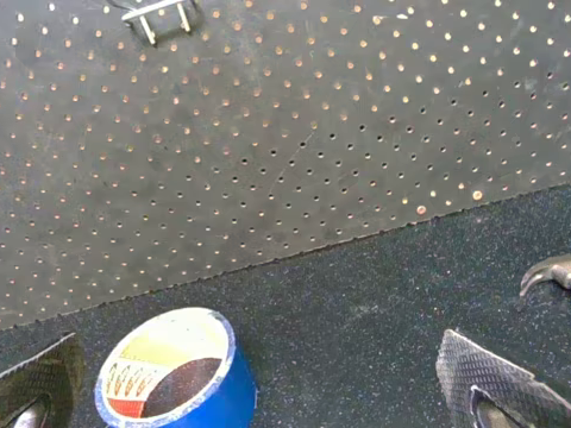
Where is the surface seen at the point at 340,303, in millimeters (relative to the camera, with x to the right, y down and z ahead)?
(43, 71, 309)

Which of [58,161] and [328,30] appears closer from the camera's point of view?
[328,30]

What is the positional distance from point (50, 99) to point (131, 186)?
9.4cm

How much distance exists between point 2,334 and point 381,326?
375 mm

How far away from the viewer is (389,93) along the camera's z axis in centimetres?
32.0

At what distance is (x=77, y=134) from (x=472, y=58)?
1.068 feet

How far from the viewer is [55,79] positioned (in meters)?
0.297

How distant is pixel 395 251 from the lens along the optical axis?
0.344m

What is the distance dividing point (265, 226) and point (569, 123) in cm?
27.1

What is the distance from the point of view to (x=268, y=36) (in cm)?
29.5

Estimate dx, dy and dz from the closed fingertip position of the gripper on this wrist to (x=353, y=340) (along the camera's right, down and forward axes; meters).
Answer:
(0.054, 0.058, 0.178)

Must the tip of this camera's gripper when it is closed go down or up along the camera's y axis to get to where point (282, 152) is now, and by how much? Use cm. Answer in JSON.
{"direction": "up", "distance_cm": 8.4}

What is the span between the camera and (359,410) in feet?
0.763

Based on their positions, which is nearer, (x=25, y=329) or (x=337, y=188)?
(x=337, y=188)

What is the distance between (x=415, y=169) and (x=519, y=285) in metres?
0.122

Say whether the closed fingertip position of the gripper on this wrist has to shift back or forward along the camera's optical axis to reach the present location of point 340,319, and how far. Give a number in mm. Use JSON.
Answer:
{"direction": "forward", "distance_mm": 196}

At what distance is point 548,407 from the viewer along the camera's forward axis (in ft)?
0.220

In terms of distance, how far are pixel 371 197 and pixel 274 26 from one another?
0.543 ft

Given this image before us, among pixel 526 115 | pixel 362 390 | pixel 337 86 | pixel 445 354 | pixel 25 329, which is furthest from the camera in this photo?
pixel 25 329

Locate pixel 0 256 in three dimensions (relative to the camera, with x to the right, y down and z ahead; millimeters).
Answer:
(-281, 42, 364)

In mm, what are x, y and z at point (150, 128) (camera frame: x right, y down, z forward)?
(-113, -71, 319)

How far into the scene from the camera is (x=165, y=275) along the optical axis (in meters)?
0.382

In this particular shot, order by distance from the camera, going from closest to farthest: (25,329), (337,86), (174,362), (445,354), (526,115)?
1. (445,354)
2. (174,362)
3. (337,86)
4. (526,115)
5. (25,329)

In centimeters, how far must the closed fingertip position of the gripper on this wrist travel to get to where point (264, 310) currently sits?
23.0

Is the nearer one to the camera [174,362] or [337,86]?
[174,362]

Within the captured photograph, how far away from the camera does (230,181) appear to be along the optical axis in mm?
343

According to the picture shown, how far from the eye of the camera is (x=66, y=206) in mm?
345
